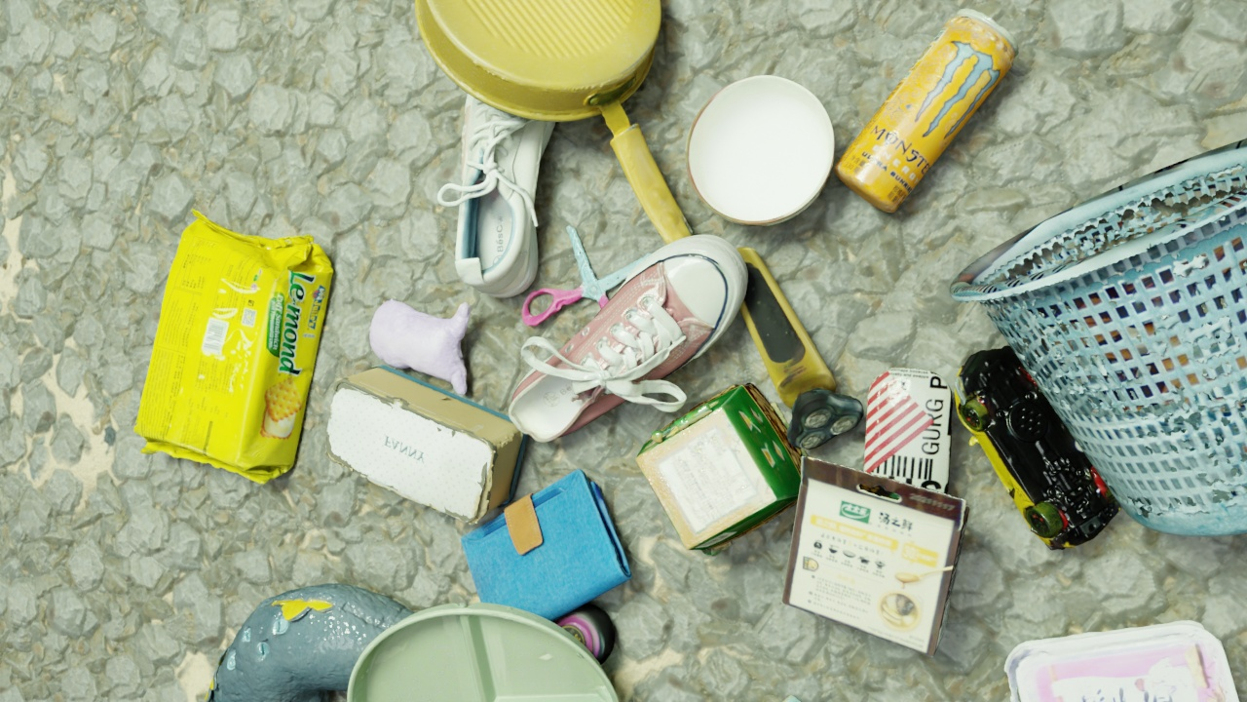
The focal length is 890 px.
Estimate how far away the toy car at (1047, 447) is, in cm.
64.6
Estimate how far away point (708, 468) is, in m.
0.636
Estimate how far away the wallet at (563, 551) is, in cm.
75.6
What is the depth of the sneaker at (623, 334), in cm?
70.3
